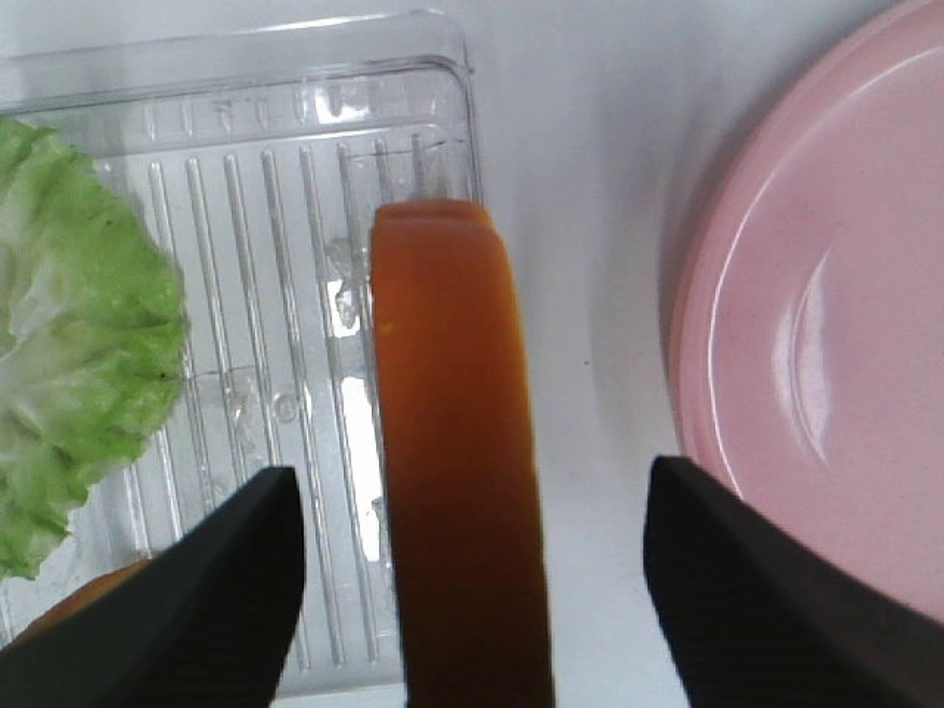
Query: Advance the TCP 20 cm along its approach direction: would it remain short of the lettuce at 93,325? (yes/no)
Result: no
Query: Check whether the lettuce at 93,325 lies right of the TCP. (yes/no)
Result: no
